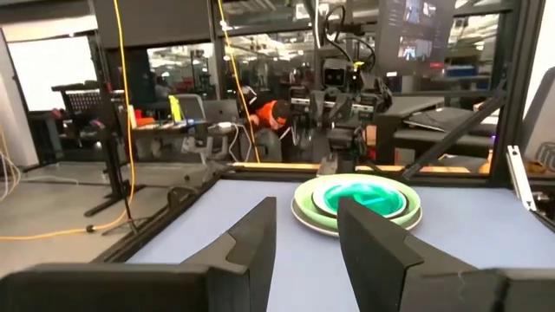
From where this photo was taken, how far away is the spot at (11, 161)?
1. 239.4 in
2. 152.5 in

2.

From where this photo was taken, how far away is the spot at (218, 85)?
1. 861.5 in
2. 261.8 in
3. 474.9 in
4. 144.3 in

4.

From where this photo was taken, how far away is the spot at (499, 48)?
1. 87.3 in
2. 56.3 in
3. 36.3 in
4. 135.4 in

4.

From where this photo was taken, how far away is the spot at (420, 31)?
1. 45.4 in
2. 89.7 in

1.

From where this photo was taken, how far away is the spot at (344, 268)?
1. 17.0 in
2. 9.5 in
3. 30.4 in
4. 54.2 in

1.

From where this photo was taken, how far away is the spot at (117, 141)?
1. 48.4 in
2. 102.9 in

2.

